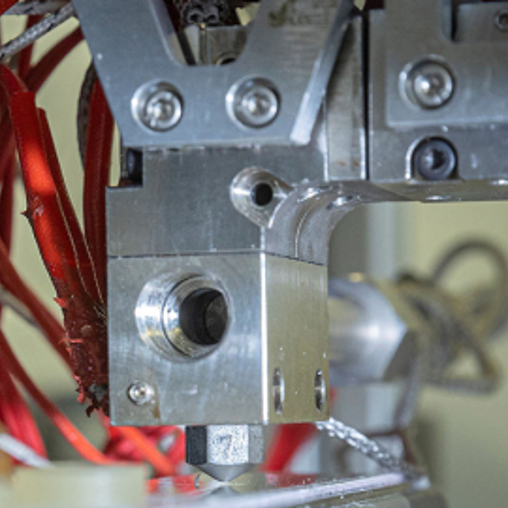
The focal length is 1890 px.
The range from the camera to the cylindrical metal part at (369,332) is 0.303 metres.
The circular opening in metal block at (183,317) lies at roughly 0.209 metres from the camera.
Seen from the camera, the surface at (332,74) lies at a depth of 0.207 metres.
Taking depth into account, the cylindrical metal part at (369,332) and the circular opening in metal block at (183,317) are 0.101 metres apart.
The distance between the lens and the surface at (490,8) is 0.201 metres.
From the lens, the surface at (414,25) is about 0.202 metres away.
